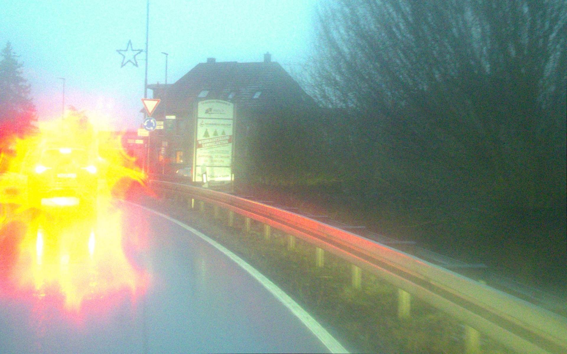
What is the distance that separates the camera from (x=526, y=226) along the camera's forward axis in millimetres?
15162

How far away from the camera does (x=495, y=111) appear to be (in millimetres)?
15087

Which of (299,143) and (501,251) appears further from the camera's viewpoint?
(299,143)

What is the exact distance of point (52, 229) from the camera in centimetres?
2803

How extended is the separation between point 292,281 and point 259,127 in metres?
10.8

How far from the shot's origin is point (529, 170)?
14557mm

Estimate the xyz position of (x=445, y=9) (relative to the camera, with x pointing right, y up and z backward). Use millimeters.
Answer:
(2182, 2172, -13499)

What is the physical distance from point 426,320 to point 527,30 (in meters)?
4.66

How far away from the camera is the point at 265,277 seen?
41.4ft

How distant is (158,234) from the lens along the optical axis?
42548 mm

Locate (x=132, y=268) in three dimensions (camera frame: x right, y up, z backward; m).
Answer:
(-6.24, -3.96, -42.37)

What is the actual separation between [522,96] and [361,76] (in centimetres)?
233

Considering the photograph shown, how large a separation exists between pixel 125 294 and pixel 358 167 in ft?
71.2

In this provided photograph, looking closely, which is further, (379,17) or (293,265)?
(379,17)

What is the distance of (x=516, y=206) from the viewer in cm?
1507

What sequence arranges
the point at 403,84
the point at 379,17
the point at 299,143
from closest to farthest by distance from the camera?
1. the point at 403,84
2. the point at 379,17
3. the point at 299,143

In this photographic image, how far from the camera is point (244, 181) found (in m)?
27.9

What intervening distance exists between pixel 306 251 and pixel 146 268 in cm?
2778

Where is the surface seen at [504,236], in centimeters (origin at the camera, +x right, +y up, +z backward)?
(339, -95, -1543)

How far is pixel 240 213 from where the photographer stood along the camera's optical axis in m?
23.0

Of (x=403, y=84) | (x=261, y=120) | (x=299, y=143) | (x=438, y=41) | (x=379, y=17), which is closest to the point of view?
(x=438, y=41)

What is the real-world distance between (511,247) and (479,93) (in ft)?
8.82

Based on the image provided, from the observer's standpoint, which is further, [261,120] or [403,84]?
[261,120]
